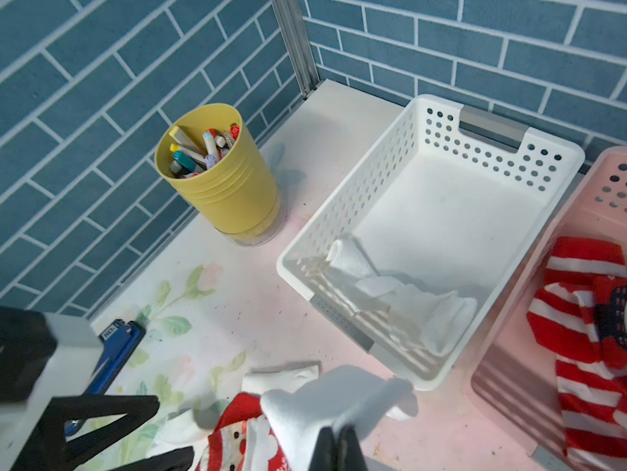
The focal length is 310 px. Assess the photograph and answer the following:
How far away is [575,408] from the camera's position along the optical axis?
27.0cm

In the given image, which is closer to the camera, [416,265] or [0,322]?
[0,322]

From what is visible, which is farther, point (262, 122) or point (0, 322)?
point (262, 122)

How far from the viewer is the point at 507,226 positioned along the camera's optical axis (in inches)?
15.38

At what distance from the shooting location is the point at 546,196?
1.243 ft

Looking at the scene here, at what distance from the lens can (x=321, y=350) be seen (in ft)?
1.254

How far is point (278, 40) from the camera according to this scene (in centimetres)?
60.1

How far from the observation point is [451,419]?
307 mm

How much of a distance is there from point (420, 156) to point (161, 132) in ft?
1.349

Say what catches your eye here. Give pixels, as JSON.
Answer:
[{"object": "white sock", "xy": [314, 405]}]

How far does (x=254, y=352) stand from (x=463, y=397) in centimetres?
25.6

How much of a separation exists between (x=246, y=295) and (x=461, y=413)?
0.305 m

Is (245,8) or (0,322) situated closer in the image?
(0,322)

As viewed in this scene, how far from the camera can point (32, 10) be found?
1.235 ft

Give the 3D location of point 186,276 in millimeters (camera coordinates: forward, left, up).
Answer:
(497, 199, -63)

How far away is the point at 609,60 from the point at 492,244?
8.02 inches

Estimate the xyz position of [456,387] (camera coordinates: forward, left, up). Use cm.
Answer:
(32.1, -15.7, -15.6)

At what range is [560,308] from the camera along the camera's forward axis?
302 mm
